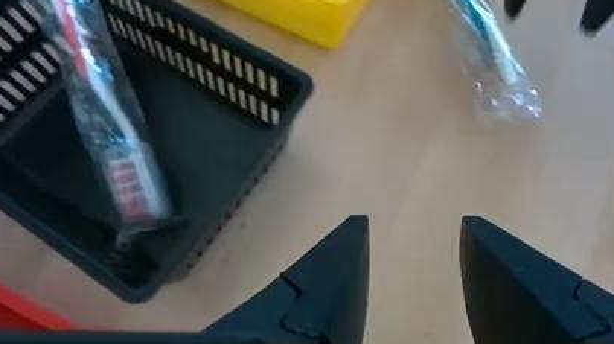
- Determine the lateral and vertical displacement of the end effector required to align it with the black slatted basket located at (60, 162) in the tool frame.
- 16.6 centimeters to the left, 3.4 centimeters down
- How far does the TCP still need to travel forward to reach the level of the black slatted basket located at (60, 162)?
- around 13.4 centimeters
